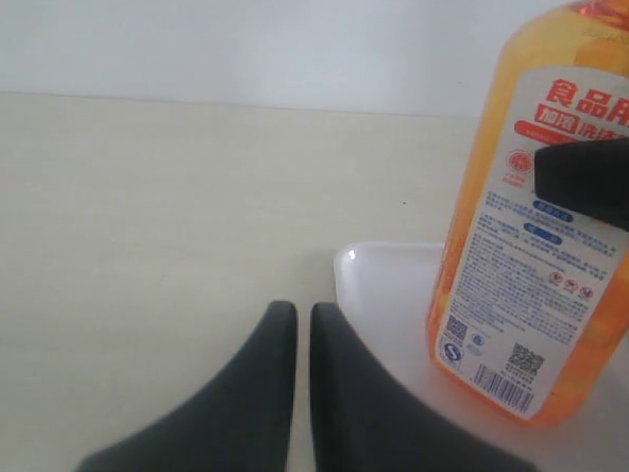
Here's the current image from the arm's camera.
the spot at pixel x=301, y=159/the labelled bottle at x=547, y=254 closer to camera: labelled bottle at x=547, y=254
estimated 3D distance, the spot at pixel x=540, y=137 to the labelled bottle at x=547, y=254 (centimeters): 5.3
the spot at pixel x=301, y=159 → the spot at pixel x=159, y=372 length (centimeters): 29.6
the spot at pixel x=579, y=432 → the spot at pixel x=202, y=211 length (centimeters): 32.7
